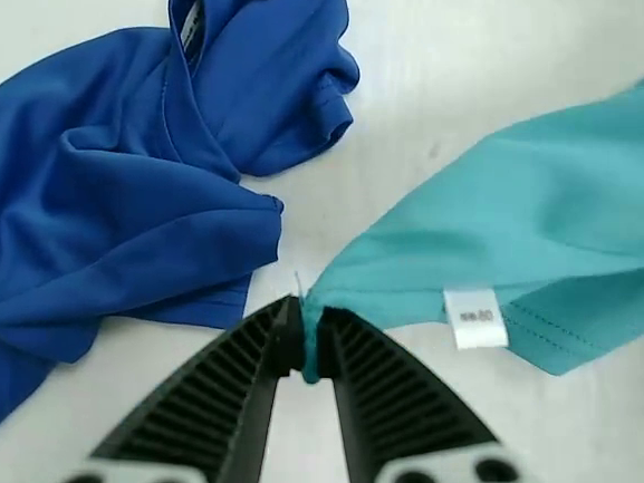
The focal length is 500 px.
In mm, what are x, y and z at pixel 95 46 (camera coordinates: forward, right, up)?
(246, -109, 94)

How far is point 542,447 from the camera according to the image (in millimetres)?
193

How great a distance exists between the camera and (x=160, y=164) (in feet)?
0.690

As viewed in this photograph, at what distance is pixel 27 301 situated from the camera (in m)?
0.210

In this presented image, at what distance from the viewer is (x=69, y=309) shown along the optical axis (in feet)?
0.695

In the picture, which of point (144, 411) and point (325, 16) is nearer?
point (144, 411)

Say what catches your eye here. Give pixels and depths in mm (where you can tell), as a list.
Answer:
- small white tag (477,317)
- blue shirt (123,196): 213 mm

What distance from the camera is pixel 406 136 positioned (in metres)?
0.225

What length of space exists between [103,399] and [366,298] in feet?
0.528

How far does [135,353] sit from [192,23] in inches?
5.92

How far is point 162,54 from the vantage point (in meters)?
0.235

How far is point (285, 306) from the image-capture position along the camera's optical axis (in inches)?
5.21

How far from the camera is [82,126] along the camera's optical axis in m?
0.234

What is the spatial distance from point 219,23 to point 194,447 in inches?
7.12

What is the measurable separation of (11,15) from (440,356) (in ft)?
0.985

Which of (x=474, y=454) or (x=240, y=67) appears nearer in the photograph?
(x=474, y=454)

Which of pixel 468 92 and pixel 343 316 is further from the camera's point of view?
pixel 468 92

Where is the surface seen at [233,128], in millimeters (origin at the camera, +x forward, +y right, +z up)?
(218, -38, 49)
